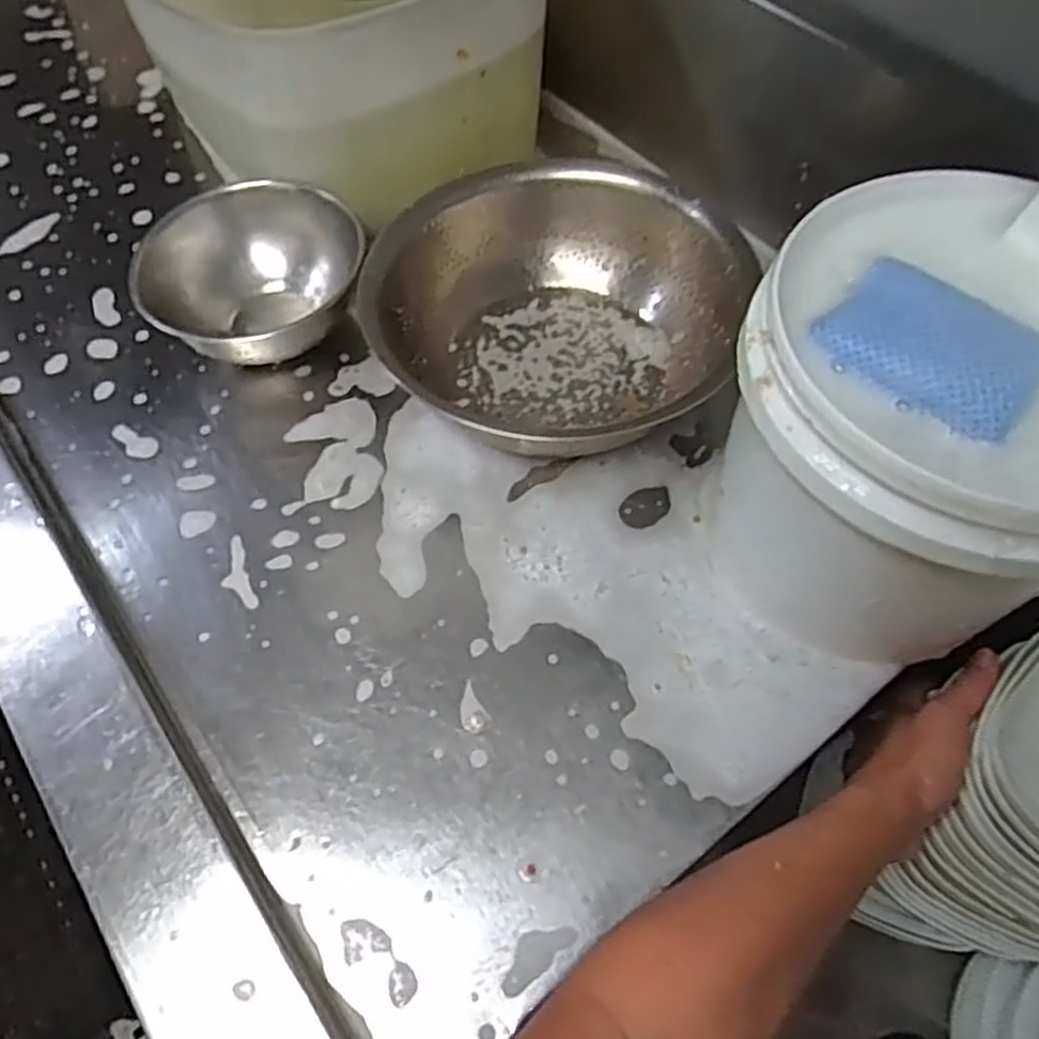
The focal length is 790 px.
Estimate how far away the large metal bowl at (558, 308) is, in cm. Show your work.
Endpoints: (354, 298), (752, 298)
Physical size ≈ 30.1 cm
Size in the image = 752 - 354 = 398 px
Distance = focal length × physical size / size in the image = 790 × 30.1 / 398 = 59.7 cm
